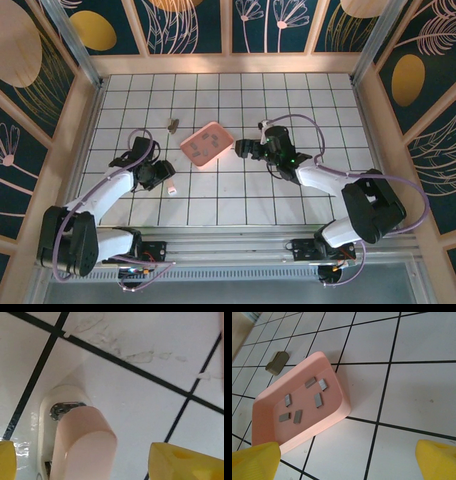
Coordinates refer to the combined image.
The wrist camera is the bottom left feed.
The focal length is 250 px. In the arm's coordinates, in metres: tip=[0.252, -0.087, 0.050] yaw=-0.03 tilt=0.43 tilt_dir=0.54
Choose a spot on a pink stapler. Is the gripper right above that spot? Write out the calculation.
Pink stapler: at (78, 453)
Where the gripper would land: (82, 453)
Gap right in the image ≈ -0.001 m
Gap up in the image ≈ 0.001 m
Image right, in the arm's axes = (cos(yaw), sin(yaw)) = (cos(-0.03), sin(-0.03)) = (1.000, -0.030)
Image up, in the arm's axes = (-sin(yaw), cos(yaw)) = (0.030, 1.000)
Move = gap right · image right + gap up · image up = -0.001 · (1.000, -0.030) + 0.001 · (0.030, 1.000) = (-0.001, 0.001) m
Goal = tip + move = (0.252, -0.087) + (-0.001, 0.001) = (0.251, -0.086) m
Length of the move = √((-0.001)² + 0.001²) = 0.001 m
Lined up (within 0.02 m)? 0.001 < 0.02, so yes
